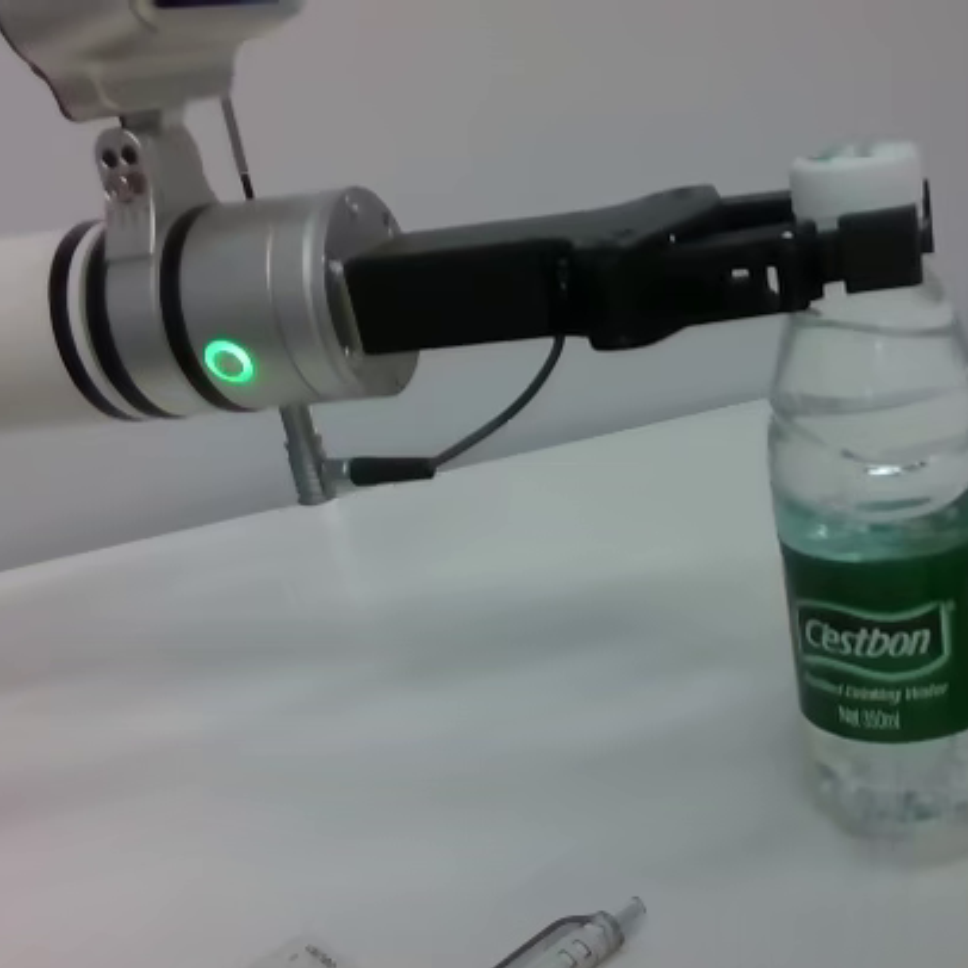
Prompt: Two boxes are each made to snugly fit one item, the white cap seen at [864, 177] or the bottle seen at [885, 487]. Which box is made for the white cap seen at [864, 177], the smaller box or the bigger box?
Response: the smaller box

Prompt: If you resized a life-size image of the bottle seen at [885, 487] to match the actual dimensions of the white cap seen at [864, 177], would you be enlarging it?
Response: no

Prompt: Were the white cap seen at [864, 177] exchanged with an item placed at the very middle of the picture, in which direction, left or right, would the item be carried?
Response: right

Prompt: If I flick the white cap seen at [864, 177] sideways toward whichever left-or-right border of the image is farthest, does it go left or right?
Response: left

